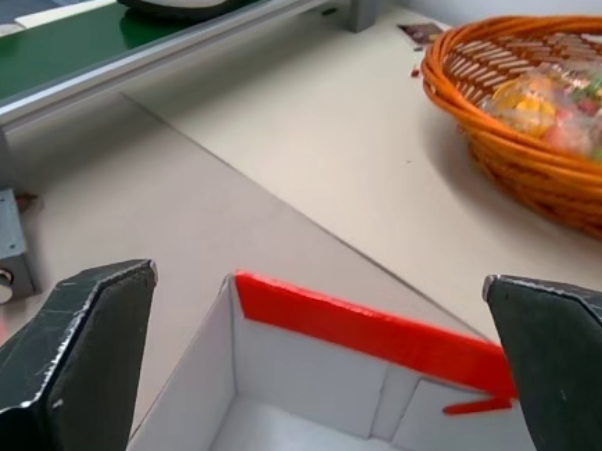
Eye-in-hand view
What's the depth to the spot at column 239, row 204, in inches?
14.8 inches
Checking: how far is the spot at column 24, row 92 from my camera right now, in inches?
12.8 inches
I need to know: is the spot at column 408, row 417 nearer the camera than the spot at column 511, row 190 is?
yes
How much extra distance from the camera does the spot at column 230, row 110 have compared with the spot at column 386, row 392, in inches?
9.9 inches
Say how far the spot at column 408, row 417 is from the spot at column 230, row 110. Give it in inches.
12.6 inches
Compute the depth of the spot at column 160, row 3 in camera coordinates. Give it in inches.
16.8 inches
